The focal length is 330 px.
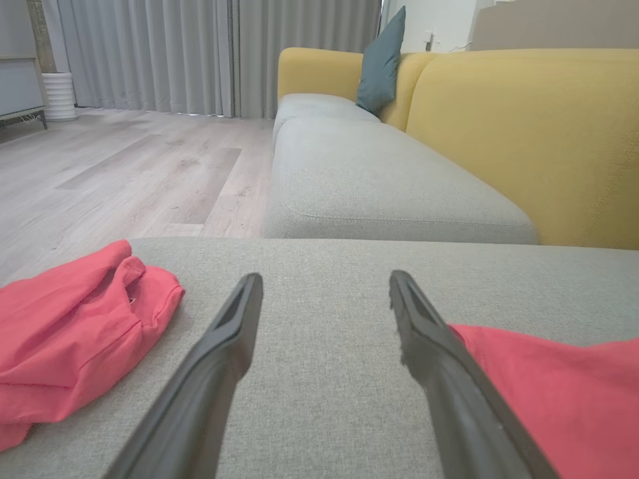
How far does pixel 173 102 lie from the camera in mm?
3422

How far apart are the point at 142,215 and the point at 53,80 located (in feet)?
7.197

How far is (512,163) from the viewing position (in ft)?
2.668

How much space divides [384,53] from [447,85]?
27.78 inches

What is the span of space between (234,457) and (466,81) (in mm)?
1221

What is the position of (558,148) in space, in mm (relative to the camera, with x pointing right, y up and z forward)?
(507, 195, 677)

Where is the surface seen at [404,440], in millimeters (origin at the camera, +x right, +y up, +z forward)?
(53, -126, 196)

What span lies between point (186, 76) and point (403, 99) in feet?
8.556

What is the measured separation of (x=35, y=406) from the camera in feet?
0.596

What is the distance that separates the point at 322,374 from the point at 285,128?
1.260m

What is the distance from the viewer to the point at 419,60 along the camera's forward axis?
5.196 feet

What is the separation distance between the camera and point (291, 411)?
21.0cm

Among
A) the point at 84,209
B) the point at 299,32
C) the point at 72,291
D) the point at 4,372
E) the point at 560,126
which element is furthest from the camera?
the point at 299,32

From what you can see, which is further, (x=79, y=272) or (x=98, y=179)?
(x=98, y=179)

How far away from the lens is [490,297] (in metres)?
0.330

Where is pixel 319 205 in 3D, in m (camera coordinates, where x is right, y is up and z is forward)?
(0.000, 0.065, 0.626)

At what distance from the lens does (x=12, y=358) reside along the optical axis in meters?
0.189

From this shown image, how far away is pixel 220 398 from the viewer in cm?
6.8

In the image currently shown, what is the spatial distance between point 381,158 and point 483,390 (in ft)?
2.827

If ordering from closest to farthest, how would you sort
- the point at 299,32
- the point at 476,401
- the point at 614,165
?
the point at 476,401 < the point at 614,165 < the point at 299,32

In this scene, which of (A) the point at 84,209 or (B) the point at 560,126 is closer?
(B) the point at 560,126

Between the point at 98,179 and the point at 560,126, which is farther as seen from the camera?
the point at 98,179

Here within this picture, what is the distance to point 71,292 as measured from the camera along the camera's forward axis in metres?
0.253
